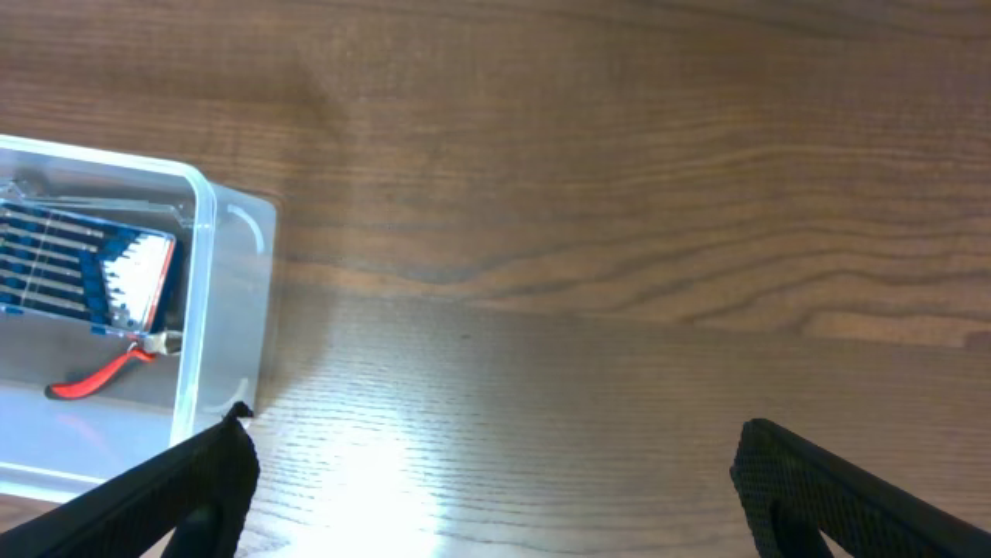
- the container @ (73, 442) sideways correction: Left: 30.8cm
- end effector to the container axial: 20.8cm
- lateral correction for the blue tool case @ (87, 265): Left: 27.9cm
